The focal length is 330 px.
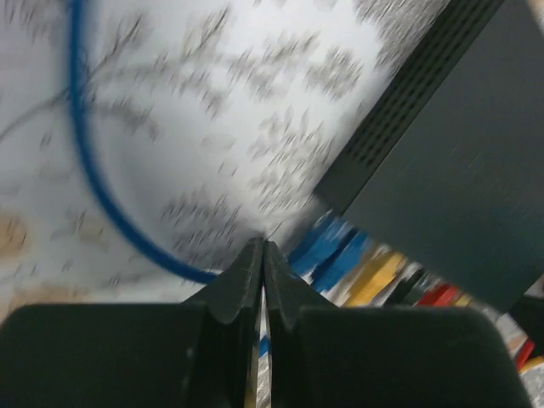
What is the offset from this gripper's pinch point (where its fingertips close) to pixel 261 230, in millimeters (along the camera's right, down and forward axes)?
(0, -7, 0)

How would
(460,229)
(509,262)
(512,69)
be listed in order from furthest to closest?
(509,262), (460,229), (512,69)

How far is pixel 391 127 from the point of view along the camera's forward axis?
0.423 ft

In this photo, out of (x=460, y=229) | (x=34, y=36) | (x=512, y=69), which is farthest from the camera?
(x=460, y=229)

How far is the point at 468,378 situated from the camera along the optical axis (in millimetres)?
29

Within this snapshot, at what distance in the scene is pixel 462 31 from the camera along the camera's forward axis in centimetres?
12.5

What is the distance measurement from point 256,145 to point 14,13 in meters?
0.083

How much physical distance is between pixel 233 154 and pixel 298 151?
0.091 feet

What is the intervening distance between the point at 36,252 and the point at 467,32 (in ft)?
0.580

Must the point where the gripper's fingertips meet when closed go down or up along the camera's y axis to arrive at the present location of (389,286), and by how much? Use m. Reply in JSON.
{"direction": "down", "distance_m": 0.025}

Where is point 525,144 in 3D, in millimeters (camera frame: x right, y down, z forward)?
(117, -28, 148)

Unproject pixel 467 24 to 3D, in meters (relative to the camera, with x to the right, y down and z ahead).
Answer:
(0.076, -0.069, 0.124)

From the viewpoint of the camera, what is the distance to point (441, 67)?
12.0cm

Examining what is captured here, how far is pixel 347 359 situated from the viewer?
3.0 centimetres

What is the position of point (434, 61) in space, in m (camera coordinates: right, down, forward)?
(0.064, -0.055, 0.124)

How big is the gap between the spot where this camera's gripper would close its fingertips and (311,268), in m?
0.024

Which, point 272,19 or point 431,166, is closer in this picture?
point 272,19

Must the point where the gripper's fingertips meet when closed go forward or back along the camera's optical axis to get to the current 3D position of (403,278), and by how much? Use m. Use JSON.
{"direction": "forward", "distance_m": 0.037}

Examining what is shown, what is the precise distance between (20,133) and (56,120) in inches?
0.46

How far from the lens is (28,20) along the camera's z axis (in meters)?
0.093

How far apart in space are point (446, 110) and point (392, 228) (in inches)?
2.00

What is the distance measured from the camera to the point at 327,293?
6.58 inches

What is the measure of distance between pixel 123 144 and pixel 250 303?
74 millimetres

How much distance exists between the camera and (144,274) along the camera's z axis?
0.140 metres

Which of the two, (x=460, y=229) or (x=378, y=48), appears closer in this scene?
(x=378, y=48)

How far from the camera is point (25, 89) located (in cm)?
10.0
